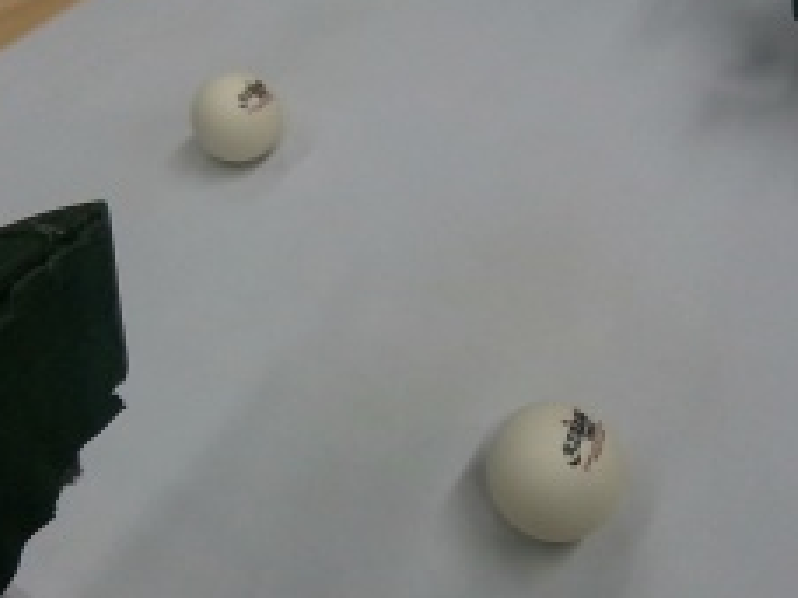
After the wrist spins the camera 360 degrees about its viewing axis, where does the white table tennis ball at (554,463) appear, right or left?
Answer:
right
Which direction, right or left, would you tug the white ping-pong ball at (236,103) to get it nearer the middle of the image?
Answer:
right
Which arrow key, right or left, moves a cursor on this image from the white ping-pong ball at (236,103) toward the white table tennis ball at (554,463)?
Answer:
right
